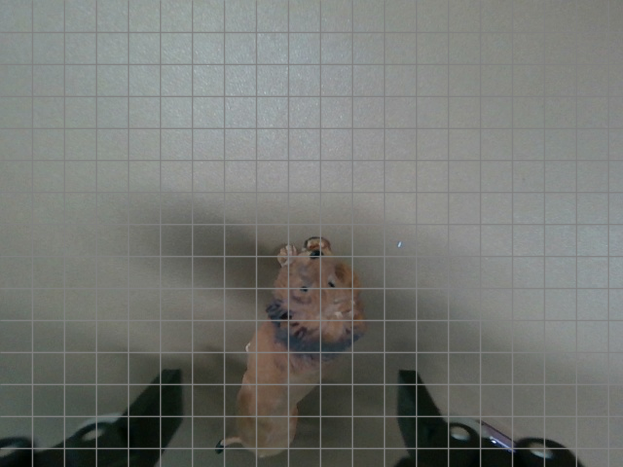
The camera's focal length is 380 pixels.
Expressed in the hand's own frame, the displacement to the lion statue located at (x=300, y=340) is 0.6 centimeters to the right, 3.2 centimeters up and 3.9 centimeters back.
